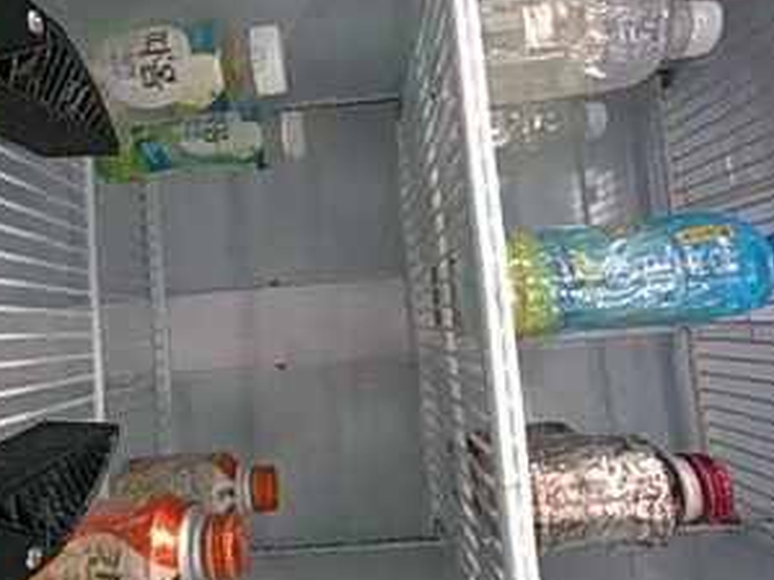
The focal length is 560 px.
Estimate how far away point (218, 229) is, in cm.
63.5
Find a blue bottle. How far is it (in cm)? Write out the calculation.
Location: (687, 267)
Endpoints: (669, 218), (678, 321)
Apparent size = √((678 − 669)² + (321 − 218)²) = 103 px
True size ≈ 6.0 cm
Depth = focal length × true size / apparent size = 560 × 6.0 / 103 = 32.6 cm
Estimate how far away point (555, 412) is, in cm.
60.4
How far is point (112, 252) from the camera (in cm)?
57.7
